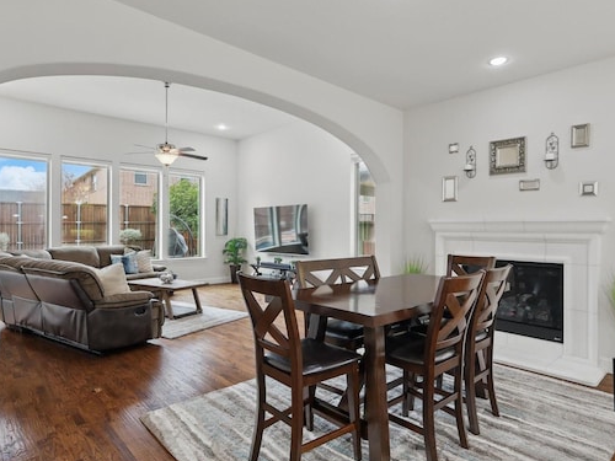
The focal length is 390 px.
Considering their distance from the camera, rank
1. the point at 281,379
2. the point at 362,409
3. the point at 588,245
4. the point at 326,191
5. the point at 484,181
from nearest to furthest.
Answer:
the point at 281,379 → the point at 362,409 → the point at 588,245 → the point at 484,181 → the point at 326,191

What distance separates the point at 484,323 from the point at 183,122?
21.8 feet

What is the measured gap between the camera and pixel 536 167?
152 inches

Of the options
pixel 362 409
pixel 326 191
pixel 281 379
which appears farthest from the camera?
pixel 326 191

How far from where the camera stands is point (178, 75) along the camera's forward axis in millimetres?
2957

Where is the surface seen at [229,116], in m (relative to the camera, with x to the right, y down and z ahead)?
(-1.39, -2.04, 6.98)

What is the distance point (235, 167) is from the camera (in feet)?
29.4

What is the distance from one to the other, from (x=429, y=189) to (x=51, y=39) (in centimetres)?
388

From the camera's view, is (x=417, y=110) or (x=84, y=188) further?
(x=84, y=188)

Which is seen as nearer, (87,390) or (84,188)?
(87,390)

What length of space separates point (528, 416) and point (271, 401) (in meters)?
1.75

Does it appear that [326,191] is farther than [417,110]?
Yes

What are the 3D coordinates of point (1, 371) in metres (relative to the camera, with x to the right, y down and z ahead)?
(-2.66, 1.23, 3.45)

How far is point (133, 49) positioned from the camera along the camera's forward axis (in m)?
2.66

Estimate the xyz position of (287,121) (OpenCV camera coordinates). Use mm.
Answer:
(-377, -2052, 7331)

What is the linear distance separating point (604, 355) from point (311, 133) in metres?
5.36

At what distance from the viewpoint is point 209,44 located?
120 inches

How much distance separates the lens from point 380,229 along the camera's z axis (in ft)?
16.3

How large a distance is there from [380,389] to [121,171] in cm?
691

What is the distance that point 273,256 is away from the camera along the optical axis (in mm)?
7925

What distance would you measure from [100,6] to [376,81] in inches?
99.0

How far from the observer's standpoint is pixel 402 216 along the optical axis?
4.99 meters

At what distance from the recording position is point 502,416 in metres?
2.58
